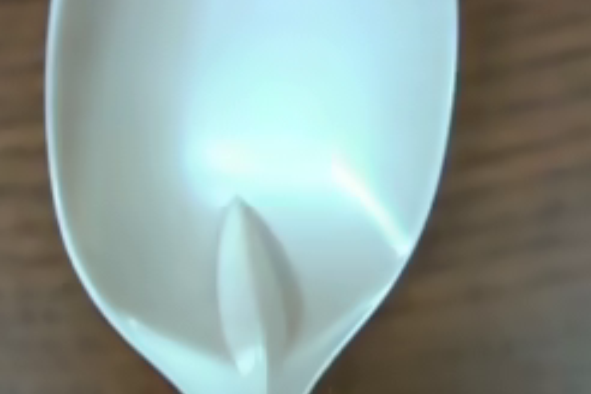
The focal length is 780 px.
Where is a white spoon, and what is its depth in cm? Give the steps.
Position in the image: (251, 90)
Endpoints: (54, 188), (436, 188)
Span in pixels = 436 - 54 = 382 px
Physical span ~ 4.1 cm
Distance = focal length * physical span / span in pixels = 780 * 4.1 / 382 = 8.4 cm
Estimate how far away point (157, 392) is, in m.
0.093
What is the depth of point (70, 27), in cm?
7.8
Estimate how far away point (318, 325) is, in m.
0.087
